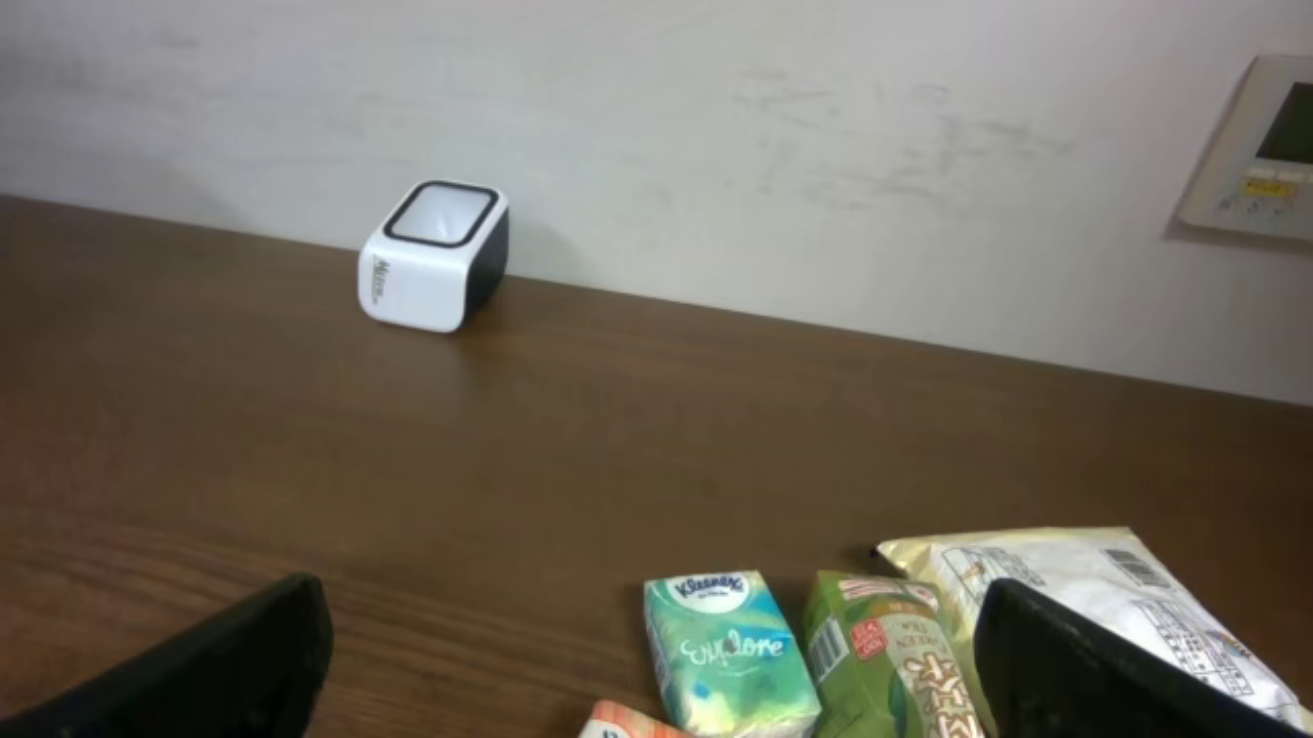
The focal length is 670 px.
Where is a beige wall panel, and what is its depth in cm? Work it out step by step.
Position in the image: (1256, 142)
Endpoints: (1242, 78), (1242, 232)
Span in pixels = 232 - 78 = 154 px
Actual span ≈ 11.9 cm
Depth = focal length · actual span / span in pixels = 670 · 11.9 / 154 = 51.8 cm
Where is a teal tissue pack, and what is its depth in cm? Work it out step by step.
Position in the image: (717, 650)
Endpoints: (654, 663), (801, 651)
Span in pixels = √((801 - 654)² + (663 - 651)²) = 147 px
Actual span ≈ 5.9 cm
Depth = focal length · actual span / span in pixels = 670 · 5.9 / 147 = 26.9 cm
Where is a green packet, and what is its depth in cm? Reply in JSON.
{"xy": [891, 652], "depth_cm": 24.1}
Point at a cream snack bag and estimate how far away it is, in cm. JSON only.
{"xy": [1088, 587], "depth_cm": 28.6}
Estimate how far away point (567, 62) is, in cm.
55.6
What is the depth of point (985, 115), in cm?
52.3
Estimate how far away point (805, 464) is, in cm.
43.1
